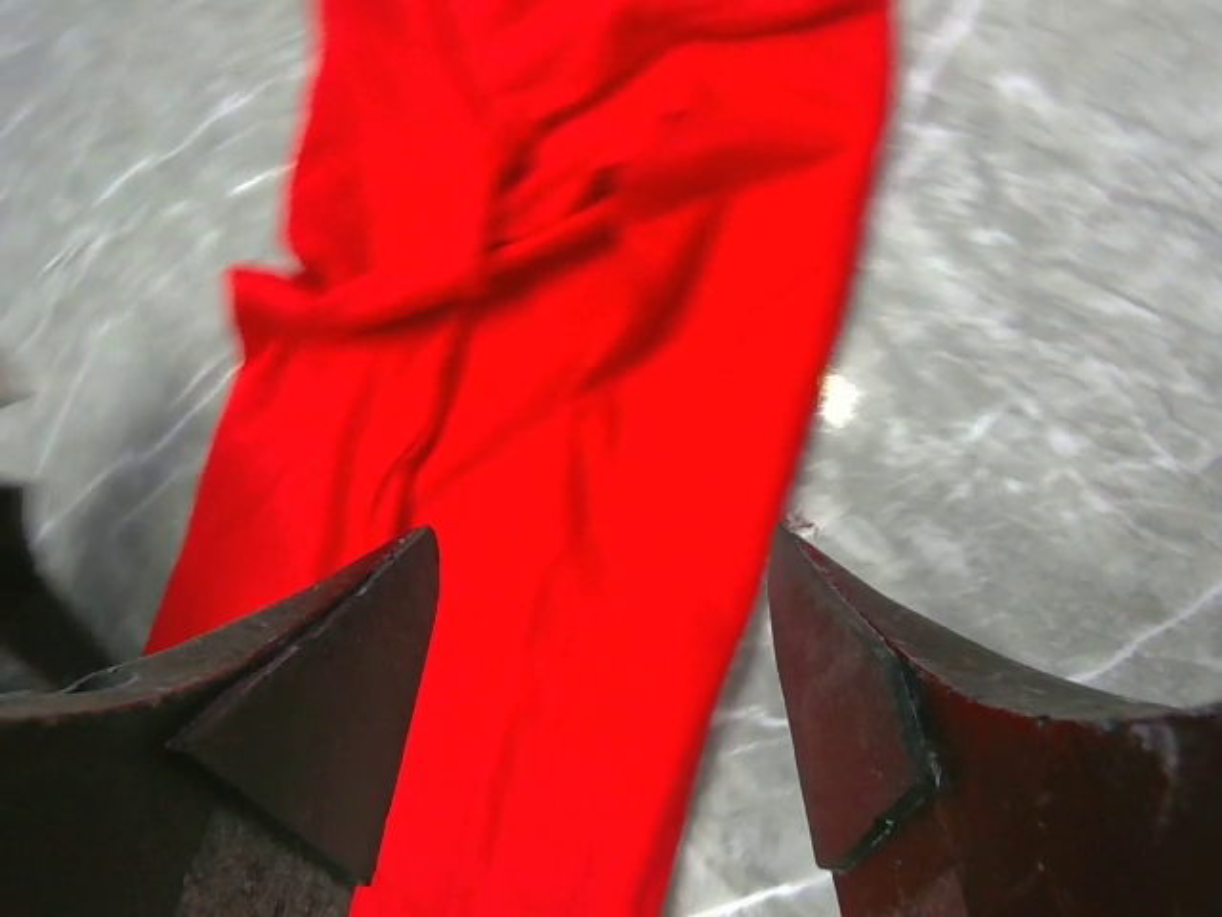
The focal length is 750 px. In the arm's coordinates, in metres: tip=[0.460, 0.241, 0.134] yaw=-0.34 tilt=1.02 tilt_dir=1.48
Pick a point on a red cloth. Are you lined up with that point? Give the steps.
Red cloth: pixel (545, 344)
Where the gripper would land if lowered vertically: (742, 538)
Offset right in the picture ≈ -0.075 m
Offset up in the picture ≈ 0.074 m
Picture right, in the arm's axes = (cos(yaw), sin(yaw)) = (cos(-0.34), sin(-0.34)) = (0.943, -0.333)
Picture up, in the arm's axes = (-sin(yaw), cos(yaw)) = (0.333, 0.943)
Move = offset right × picture right + offset up × picture up = -0.075 × (0.943, -0.333) + 0.074 × (0.333, 0.943) = (-0.046, 0.095) m
New position = tip + move = (0.460, 0.241) + (-0.046, 0.095) = (0.414, 0.336) m
Length of the move = √((-0.046)² + 0.095²) = 0.106 m
Lined up (within 0.02 m)? 0.106 ≥ 0.02, so no
